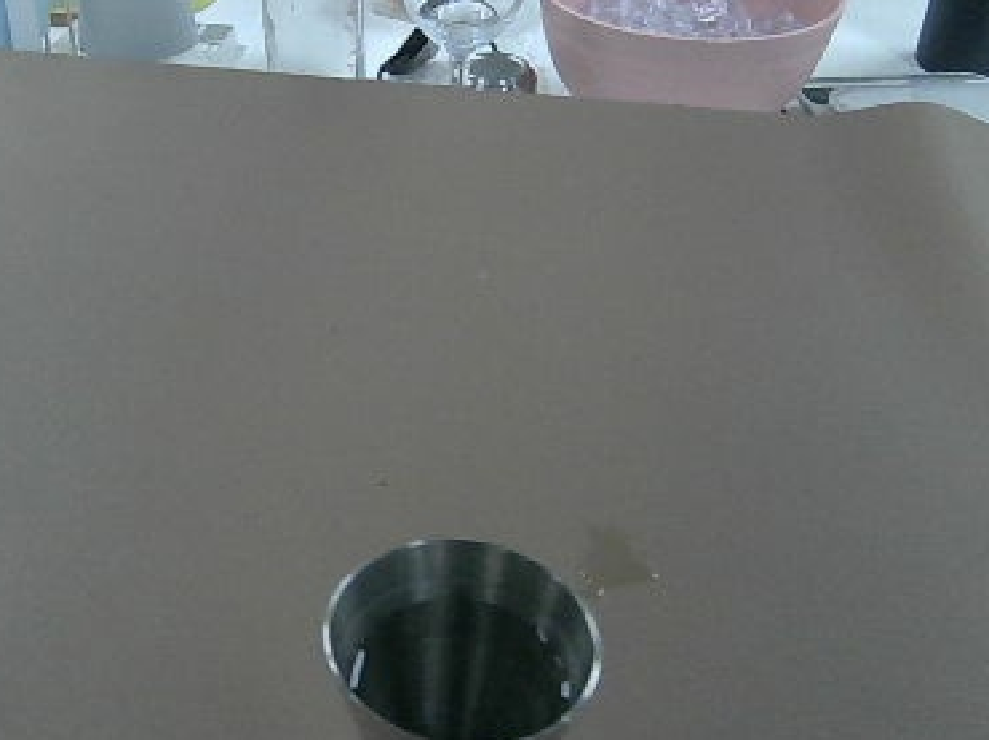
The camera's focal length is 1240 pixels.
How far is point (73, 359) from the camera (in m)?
0.475
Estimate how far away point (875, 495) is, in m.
0.408
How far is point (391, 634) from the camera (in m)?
0.230
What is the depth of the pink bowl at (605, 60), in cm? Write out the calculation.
Actual size ≈ 17.3 cm
Opposite edges: (541, 8), (829, 32)
Apparent size = √((829 - 541)² + (32 - 8)²) = 289 px
Distance from the camera = focal length × actual size / apparent size = 1240 × 17.3 / 289 = 74.2 cm
